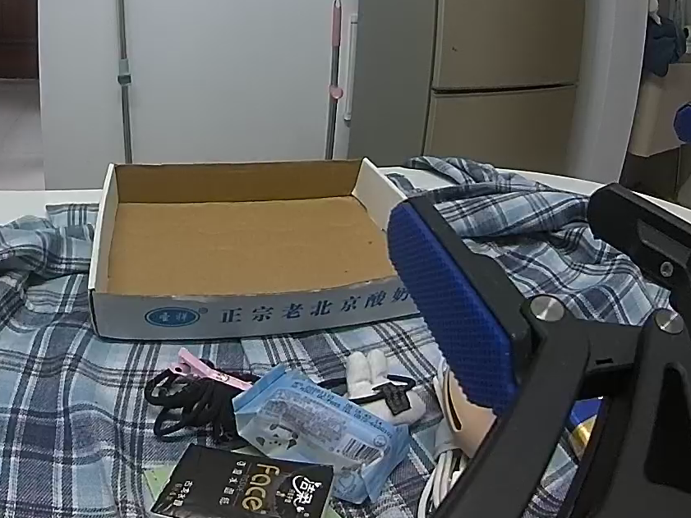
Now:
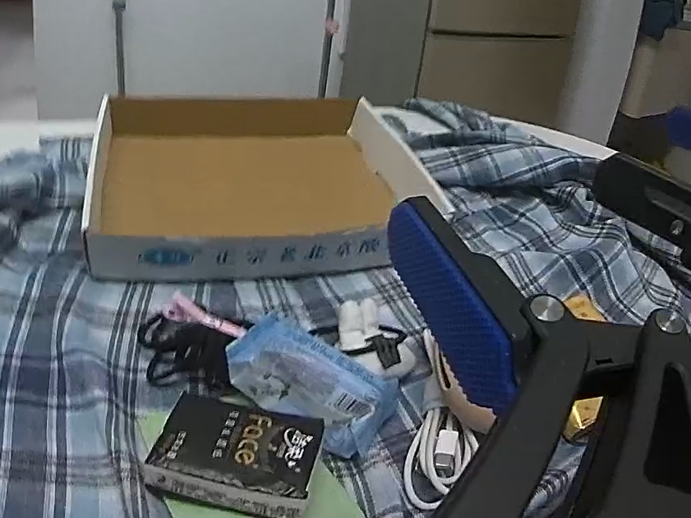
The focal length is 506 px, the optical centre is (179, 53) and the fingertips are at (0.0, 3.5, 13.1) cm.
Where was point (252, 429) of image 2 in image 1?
[260, 477]
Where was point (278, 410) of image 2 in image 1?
[286, 459]
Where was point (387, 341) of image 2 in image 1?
[396, 388]
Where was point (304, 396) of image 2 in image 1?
[312, 445]
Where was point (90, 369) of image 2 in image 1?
[97, 423]
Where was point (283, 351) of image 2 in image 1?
[290, 401]
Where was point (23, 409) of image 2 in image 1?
[29, 462]
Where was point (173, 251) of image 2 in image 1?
[179, 311]
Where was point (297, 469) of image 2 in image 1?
[306, 514]
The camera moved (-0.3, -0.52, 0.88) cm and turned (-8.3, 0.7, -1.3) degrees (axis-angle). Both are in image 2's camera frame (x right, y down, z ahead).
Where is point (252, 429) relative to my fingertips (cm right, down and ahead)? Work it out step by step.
Match in image 1: (260, 477)
Lens distortion: too large to triangulate
Estimated depth: about 16.2 cm
Right of the camera: about 3.0 cm
Down from the camera: about 15.3 cm
From the fingertips = (right, down, depth) - fingertips = (3.0, 15.3, 16.2) - (0.0, 3.5, 13.1) = (3.0, 11.8, 3.1) cm
Would the fingertips close on that exact spot? no
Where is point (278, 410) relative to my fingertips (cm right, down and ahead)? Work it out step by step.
Match in image 1: (286, 459)
Lens distortion: too large to triangulate
Estimated depth: about 18.6 cm
Right of the camera: about 4.5 cm
Down from the camera: about 16.4 cm
From the fingertips = (right, down, depth) - fingertips = (4.5, 16.4, 18.6) - (0.0, 3.5, 13.1) = (4.5, 12.9, 5.5) cm
Would the fingertips close on that exact spot? no
